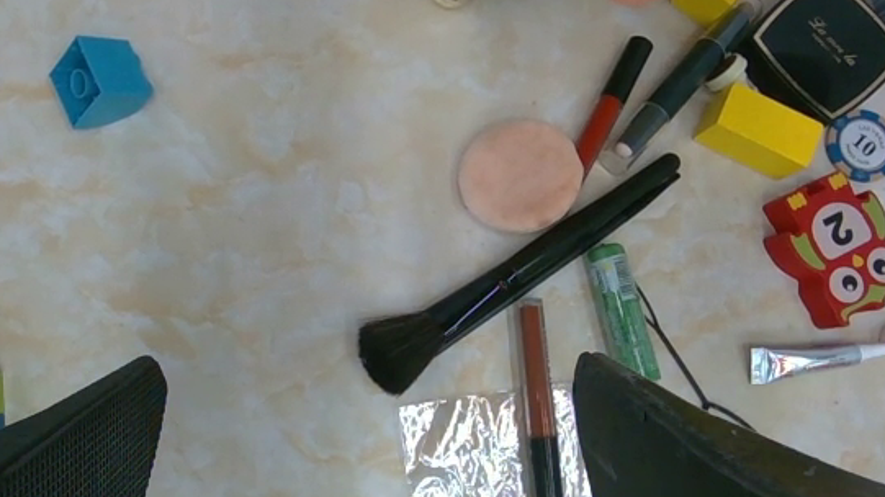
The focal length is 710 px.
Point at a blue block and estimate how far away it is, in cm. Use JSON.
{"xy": [98, 79], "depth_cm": 32.1}
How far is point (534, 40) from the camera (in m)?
0.371
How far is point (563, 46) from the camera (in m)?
0.372
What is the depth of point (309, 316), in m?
0.342
